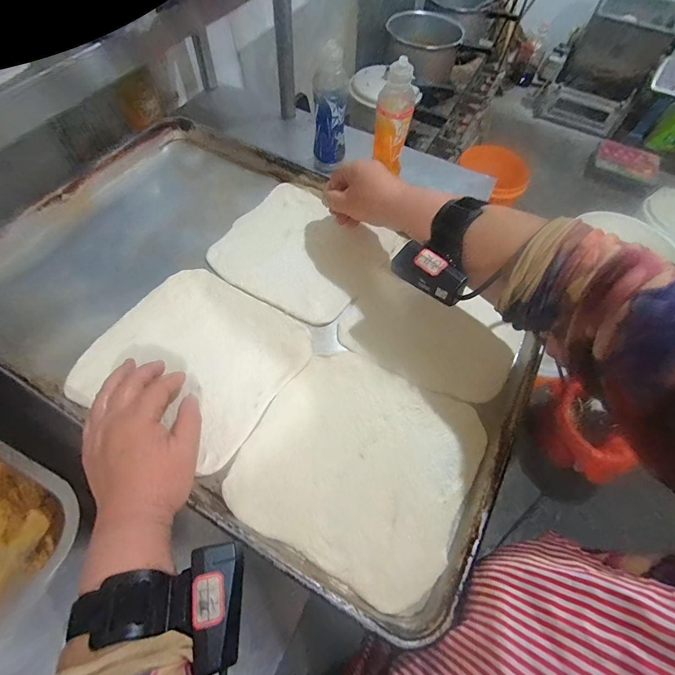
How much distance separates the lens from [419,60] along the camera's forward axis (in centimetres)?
147.9

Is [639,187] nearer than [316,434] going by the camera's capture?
No

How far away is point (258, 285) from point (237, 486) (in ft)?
0.715

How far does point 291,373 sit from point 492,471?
20.9 centimetres

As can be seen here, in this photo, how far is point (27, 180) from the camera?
27.95 inches

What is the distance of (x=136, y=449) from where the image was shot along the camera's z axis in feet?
0.872

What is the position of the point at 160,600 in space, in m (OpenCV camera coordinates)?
(-0.114, 0.169, 0.229)

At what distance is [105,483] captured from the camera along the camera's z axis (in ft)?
0.873

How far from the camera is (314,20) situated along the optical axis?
1251mm

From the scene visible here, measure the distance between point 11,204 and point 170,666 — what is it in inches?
33.96

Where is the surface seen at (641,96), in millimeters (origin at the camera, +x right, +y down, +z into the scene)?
(1690, -1339, 1980)

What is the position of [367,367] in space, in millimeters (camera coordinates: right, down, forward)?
(32, 32, 376)

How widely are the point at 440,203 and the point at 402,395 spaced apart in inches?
7.53

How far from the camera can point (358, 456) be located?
1.098ft

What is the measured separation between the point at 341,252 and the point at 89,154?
715mm

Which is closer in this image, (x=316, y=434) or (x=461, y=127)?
(x=316, y=434)

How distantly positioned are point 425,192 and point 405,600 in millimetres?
355

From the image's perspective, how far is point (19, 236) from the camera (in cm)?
42.8

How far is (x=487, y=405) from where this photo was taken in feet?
1.170

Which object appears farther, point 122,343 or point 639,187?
point 639,187

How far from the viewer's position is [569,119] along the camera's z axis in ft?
7.334

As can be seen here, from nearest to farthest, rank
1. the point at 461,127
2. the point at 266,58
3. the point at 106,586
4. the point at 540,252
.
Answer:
the point at 106,586
the point at 540,252
the point at 266,58
the point at 461,127

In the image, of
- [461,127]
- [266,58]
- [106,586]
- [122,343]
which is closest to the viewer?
[106,586]
